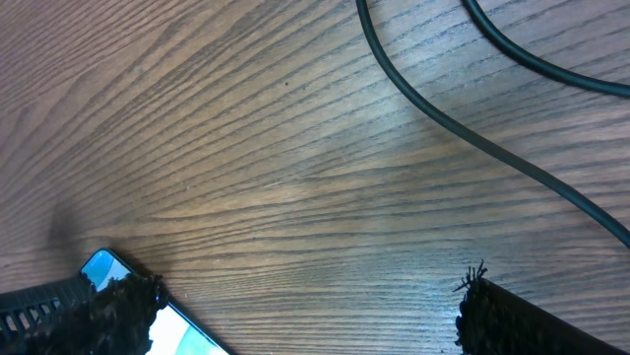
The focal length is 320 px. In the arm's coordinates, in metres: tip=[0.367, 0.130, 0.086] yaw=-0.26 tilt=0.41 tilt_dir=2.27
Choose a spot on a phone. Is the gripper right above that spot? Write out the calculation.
Phone: pixel (180, 339)
Where the gripper would land: (368, 206)
Offset right in the picture ~ -0.141 m
Offset up in the picture ~ -0.122 m
Picture right, in the arm's axes = (cos(yaw), sin(yaw)) = (cos(-0.26), sin(-0.26)) = (0.966, -0.257)
Picture up, in the arm's axes = (-sin(yaw), cos(yaw)) = (0.257, 0.966)
Move = offset right * picture right + offset up * picture up = -0.141 * (0.966, -0.257) + (-0.122) * (0.257, 0.966) = (-0.168, -0.082) m
Goal = tip + move = (0.367, 0.130) + (-0.168, -0.082) = (0.199, 0.048) m
Length of the move = sqrt((-0.168)**2 + (-0.082)**2) = 0.187 m
Lined up (within 0.02 m)? 0.187 >= 0.02, so no
